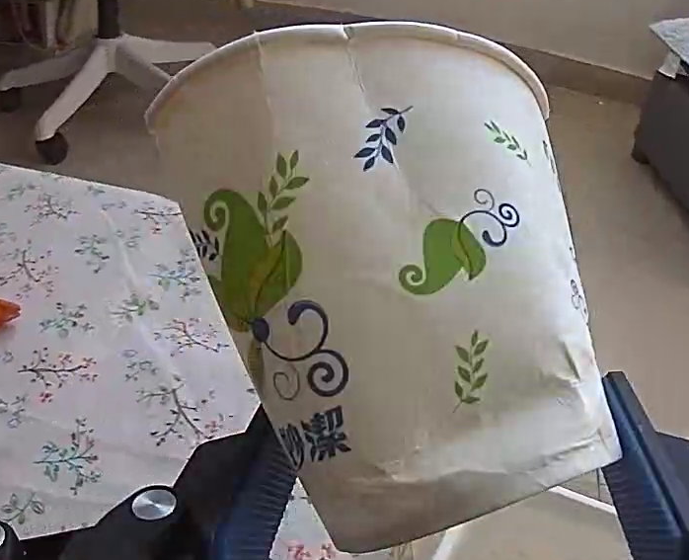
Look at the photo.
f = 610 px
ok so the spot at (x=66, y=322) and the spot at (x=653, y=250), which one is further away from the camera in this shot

The spot at (x=653, y=250)

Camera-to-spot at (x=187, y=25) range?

~1.714 m

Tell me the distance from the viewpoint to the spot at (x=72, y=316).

~0.422 m

